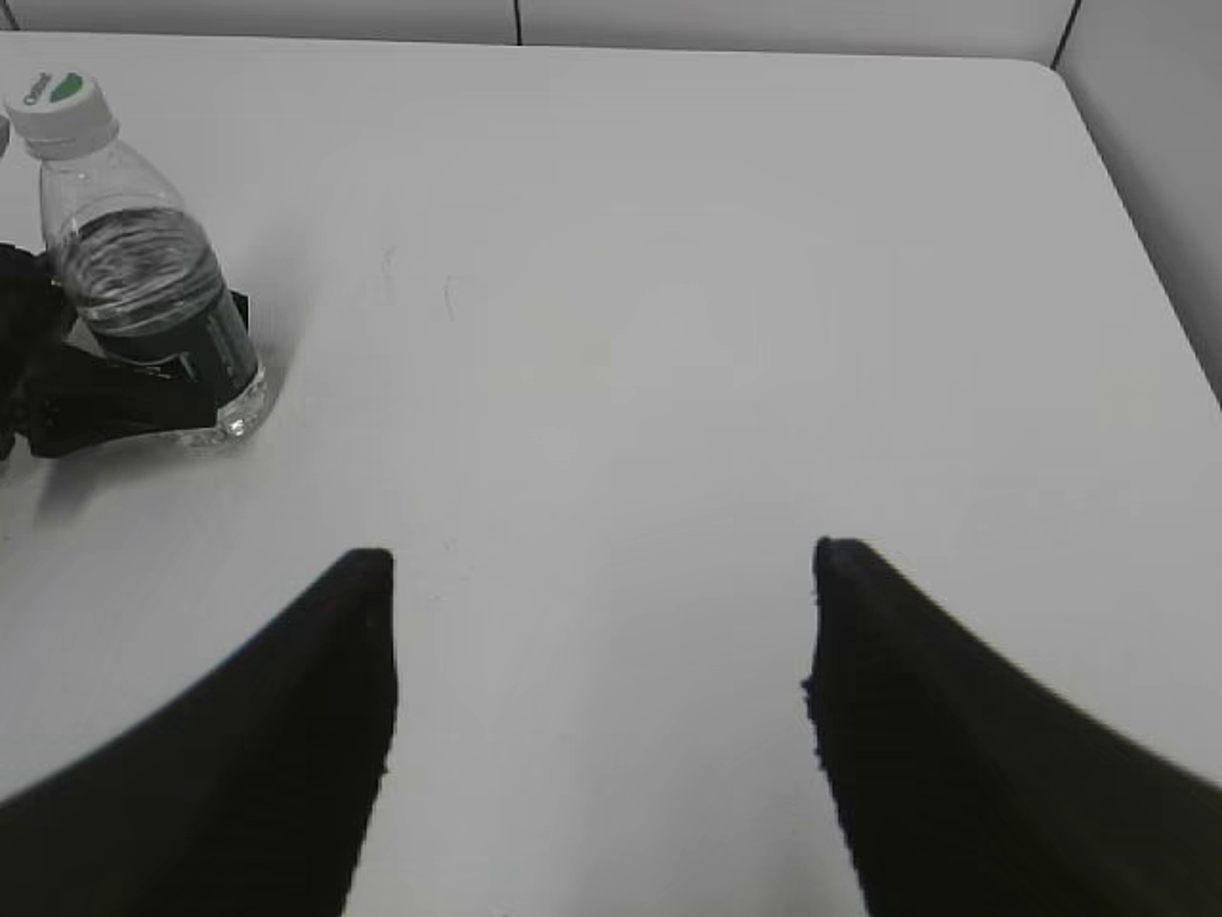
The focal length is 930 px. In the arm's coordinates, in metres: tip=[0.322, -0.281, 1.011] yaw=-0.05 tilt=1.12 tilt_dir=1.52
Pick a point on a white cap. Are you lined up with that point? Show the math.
White cap: at (62, 115)
Going straight down, the gripper lands: below the image
Gap right in the image ≈ -0.190 m
Gap up in the image ≈ 0.246 m
Image right, in the arm's axes = (cos(yaw), sin(yaw)) = (cos(-0.05), sin(-0.05)) = (0.999, -0.050)
Image up, in the arm's axes = (-sin(yaw), cos(yaw)) = (0.050, 0.999)
Move = gap right * image right + gap up * image up = -0.190 * (0.999, -0.050) + 0.246 * (0.050, 0.999) = (-0.178, 0.255) m
Goal = tip + move = (0.322, -0.281) + (-0.178, 0.255) = (0.144, -0.026) m
Length of the move = sqrt((-0.178)^2 + 0.255^2) = 0.311 m
Lined up (within 0.02 m)? 0.311 >= 0.02, so no
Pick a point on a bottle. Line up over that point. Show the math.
Bottle: at (138, 268)
Going straight down, the gripper lands: below the image
Gap right in the image ≈ -0.178 m
Gap up in the image ≈ 0.230 m
Image right, in the arm's axes = (cos(yaw), sin(yaw)) = (cos(-0.05), sin(-0.05)) = (0.999, -0.050)
Image up, in the arm's axes = (-sin(yaw), cos(yaw)) = (0.050, 0.999)
Move = gap right * image right + gap up * image up = -0.178 * (0.999, -0.050) + 0.230 * (0.050, 0.999) = (-0.166, 0.239) m
Goal = tip + move = (0.322, -0.281) + (-0.166, 0.239) = (0.156, -0.042) m
Length of the move = sqrt((-0.166)^2 + 0.239^2) = 0.291 m
Lined up already (within 0.02 m)? 0.291 >= 0.02, so no
